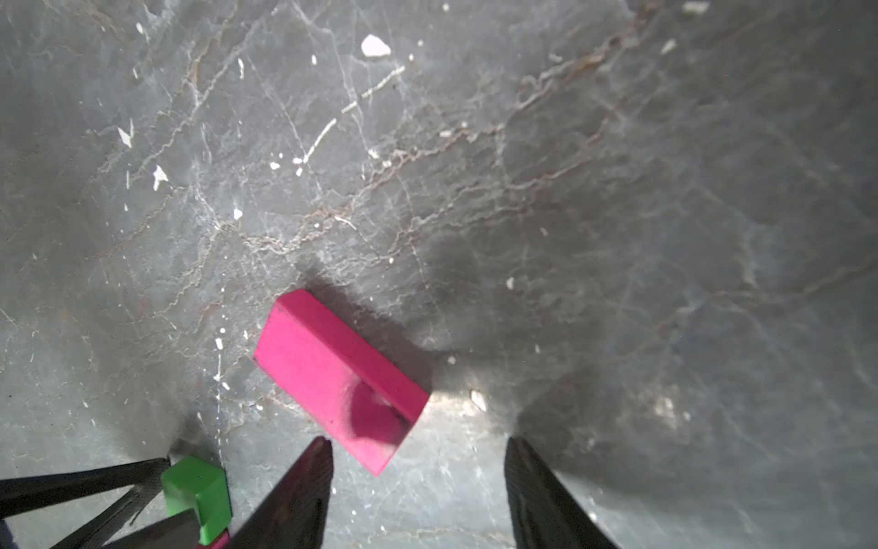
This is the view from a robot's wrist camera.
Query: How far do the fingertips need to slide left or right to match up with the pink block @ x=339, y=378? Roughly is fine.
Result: That's 3 cm to the left.
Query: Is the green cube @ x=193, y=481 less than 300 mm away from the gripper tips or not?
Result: Yes.
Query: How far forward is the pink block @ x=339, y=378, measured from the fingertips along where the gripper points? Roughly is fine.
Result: About 1 cm.
